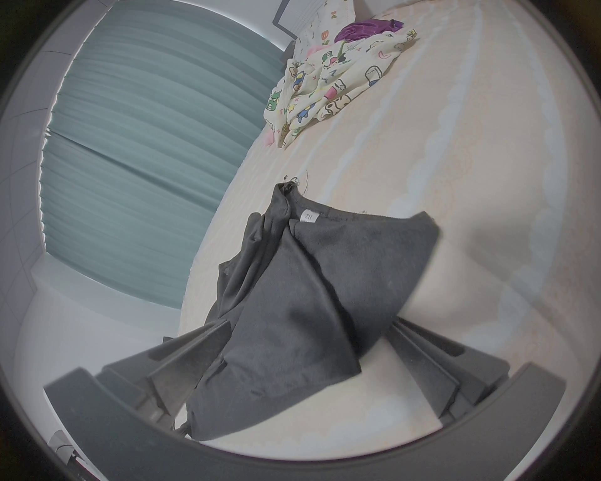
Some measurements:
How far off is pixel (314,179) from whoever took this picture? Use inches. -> 7.0
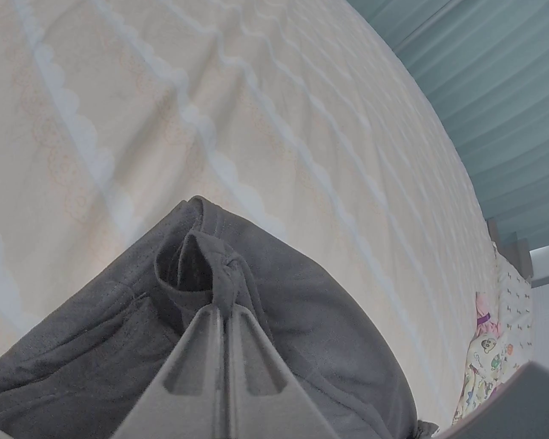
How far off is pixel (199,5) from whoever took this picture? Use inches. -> 7.3
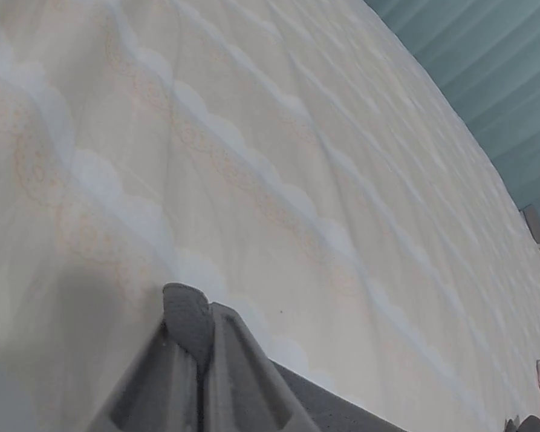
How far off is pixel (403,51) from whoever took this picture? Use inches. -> 30.8
